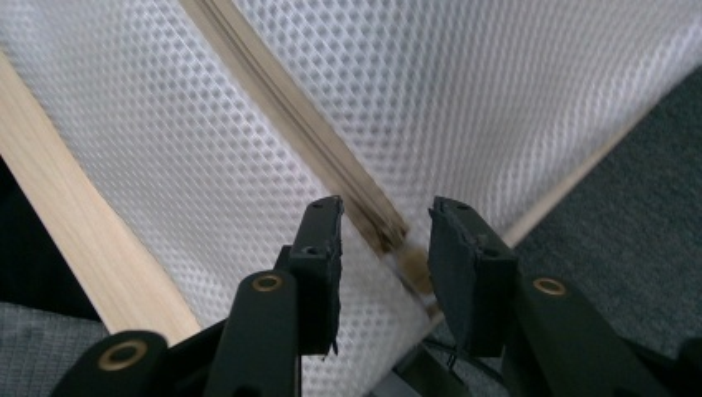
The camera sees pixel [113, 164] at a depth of 176 millimeters.
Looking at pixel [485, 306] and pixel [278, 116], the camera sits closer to pixel [485, 306].
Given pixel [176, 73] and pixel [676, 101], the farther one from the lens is pixel [676, 101].
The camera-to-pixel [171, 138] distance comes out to 159 millimeters.
